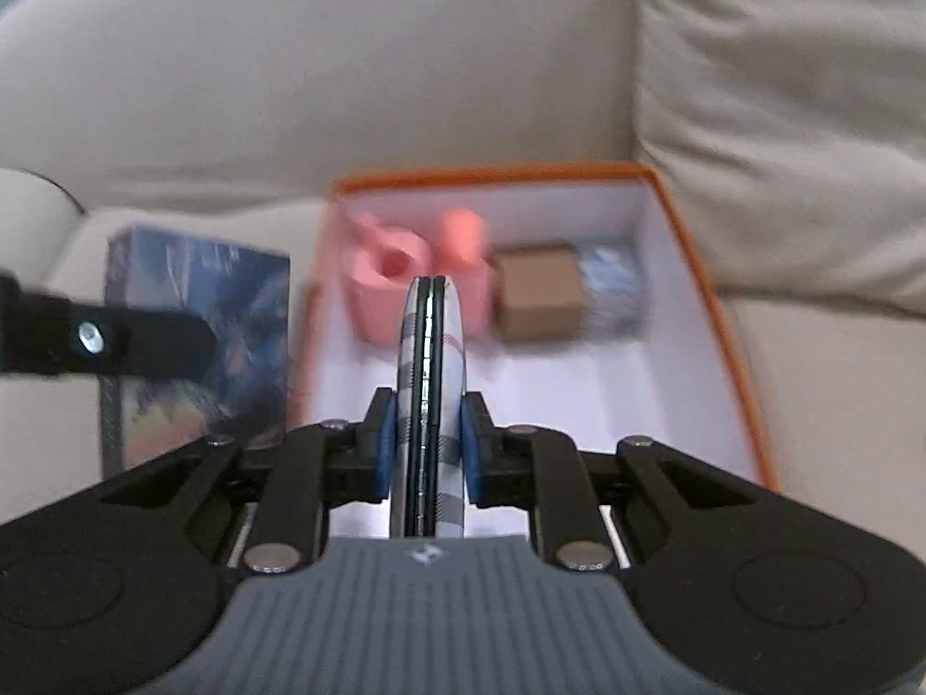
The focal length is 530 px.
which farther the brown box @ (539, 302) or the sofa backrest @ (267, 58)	The sofa backrest.
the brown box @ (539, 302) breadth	6.0 centimetres.
